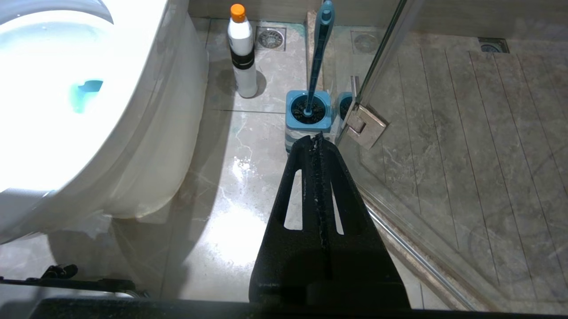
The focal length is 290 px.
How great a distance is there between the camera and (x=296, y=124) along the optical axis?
0.62 m

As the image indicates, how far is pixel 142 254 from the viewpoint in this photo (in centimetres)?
66.0

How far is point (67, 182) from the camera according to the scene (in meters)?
0.31

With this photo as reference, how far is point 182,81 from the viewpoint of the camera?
709 mm

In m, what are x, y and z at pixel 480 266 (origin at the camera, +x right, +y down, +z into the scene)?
(0.383, 0.209, 0.546)

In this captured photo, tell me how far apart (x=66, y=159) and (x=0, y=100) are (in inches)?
12.66

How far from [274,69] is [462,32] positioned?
2.170 feet

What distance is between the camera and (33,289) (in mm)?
407

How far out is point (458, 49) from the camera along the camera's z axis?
30.7cm

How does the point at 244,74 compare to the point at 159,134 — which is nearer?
the point at 159,134

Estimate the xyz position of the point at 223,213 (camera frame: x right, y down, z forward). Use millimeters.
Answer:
(-151, 134, 708)

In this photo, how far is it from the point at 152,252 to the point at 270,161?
14.21 inches

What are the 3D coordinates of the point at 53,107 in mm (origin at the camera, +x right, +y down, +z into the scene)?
(-464, -105, 563)

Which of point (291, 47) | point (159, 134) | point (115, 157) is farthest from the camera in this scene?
point (291, 47)

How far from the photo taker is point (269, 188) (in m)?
0.74

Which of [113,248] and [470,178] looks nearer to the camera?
[470,178]

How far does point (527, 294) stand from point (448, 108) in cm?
40.7

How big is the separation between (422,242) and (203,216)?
1.690 ft

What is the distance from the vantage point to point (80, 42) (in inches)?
21.30

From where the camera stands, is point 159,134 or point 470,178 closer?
point 470,178

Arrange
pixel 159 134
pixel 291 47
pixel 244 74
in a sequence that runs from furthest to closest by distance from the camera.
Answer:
1. pixel 291 47
2. pixel 244 74
3. pixel 159 134

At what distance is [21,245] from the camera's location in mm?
647

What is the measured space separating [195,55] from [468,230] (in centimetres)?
78.0
